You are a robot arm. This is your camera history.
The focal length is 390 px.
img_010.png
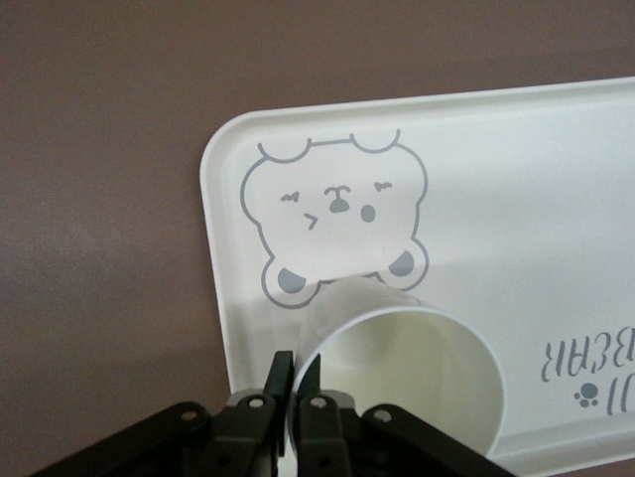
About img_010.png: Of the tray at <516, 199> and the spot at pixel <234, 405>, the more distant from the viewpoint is the tray at <516, 199>.
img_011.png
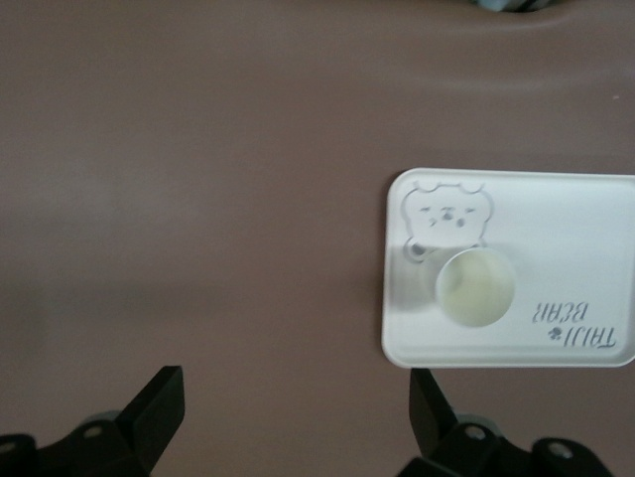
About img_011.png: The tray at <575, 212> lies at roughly 434 mm from the camera.
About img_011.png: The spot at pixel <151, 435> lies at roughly 124 mm from the camera.
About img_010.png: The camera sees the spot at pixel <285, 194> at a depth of 204 mm.
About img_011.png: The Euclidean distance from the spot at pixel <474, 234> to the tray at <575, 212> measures 121 mm.
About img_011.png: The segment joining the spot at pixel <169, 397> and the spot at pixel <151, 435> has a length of 16 mm.
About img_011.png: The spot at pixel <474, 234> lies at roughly 429 mm from the camera.
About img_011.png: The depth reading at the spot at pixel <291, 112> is 409 mm.
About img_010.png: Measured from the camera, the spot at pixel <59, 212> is 195 mm away.
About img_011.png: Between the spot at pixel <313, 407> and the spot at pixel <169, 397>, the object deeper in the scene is the spot at pixel <313, 407>.
